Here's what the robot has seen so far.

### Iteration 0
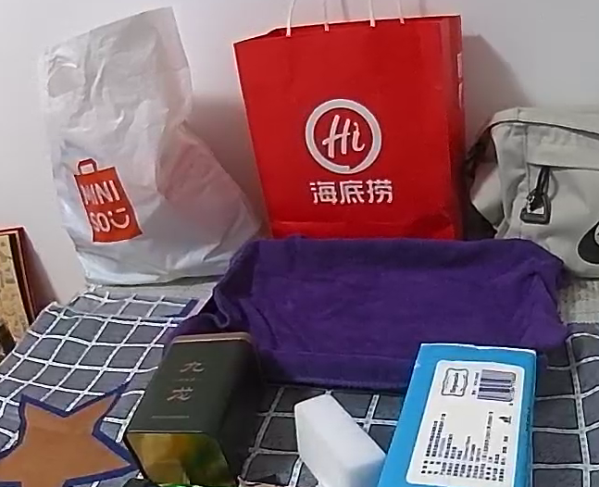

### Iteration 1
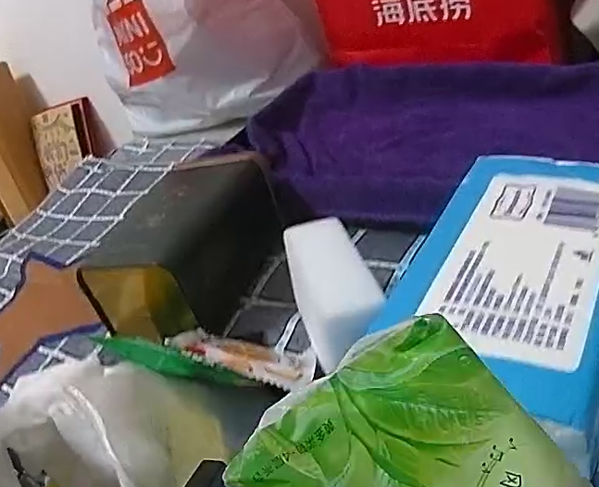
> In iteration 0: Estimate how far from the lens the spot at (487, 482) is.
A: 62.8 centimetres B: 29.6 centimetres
B
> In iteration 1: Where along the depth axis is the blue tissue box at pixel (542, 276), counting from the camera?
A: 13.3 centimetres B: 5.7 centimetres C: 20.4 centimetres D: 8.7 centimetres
C
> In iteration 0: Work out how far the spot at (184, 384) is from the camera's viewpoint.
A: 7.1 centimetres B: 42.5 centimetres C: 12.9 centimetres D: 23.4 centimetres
B
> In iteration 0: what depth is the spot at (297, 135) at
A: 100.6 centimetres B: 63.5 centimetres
B
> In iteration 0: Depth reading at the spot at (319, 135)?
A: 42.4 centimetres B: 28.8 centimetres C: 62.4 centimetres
C
